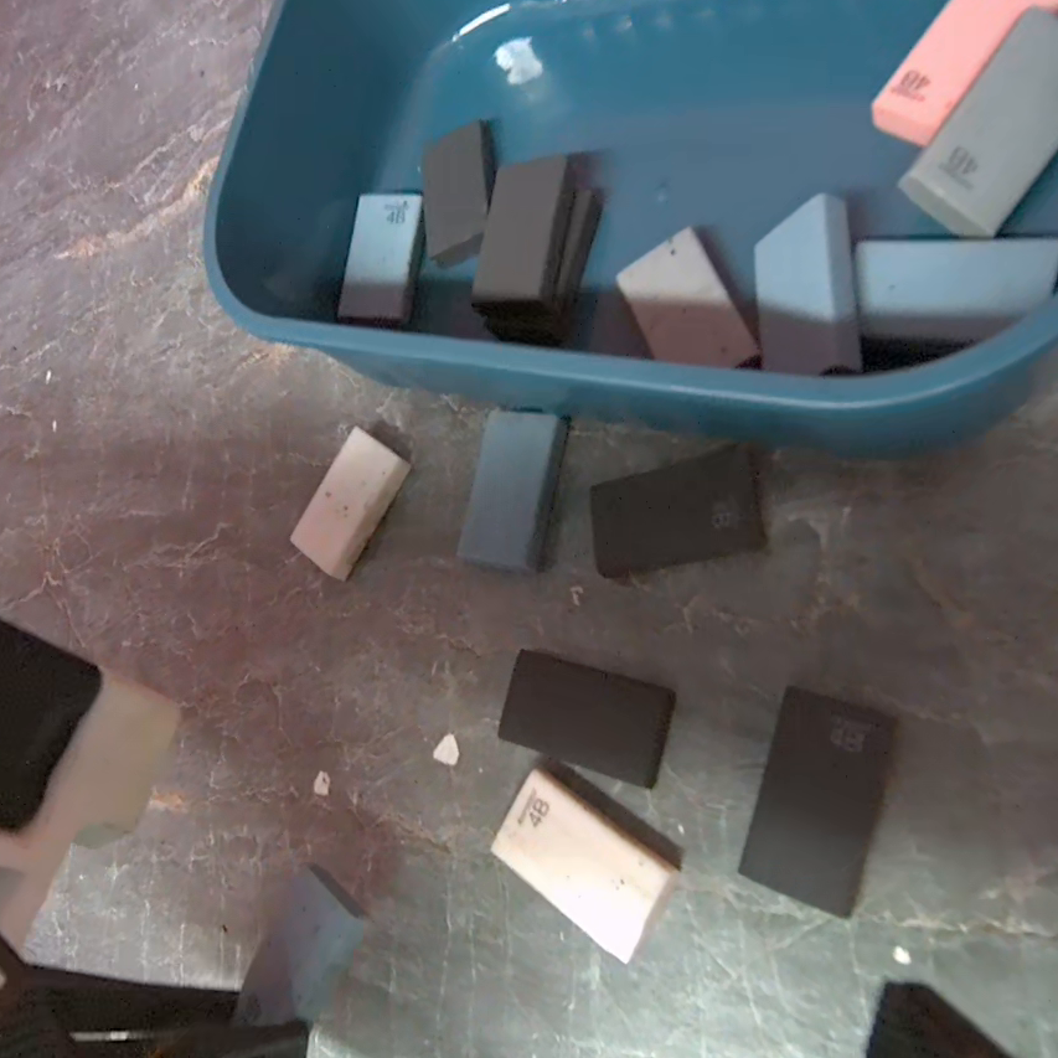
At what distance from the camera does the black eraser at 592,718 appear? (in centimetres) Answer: I'd estimate 22.4 centimetres.
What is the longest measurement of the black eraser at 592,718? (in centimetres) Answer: It's 4.5 centimetres long.
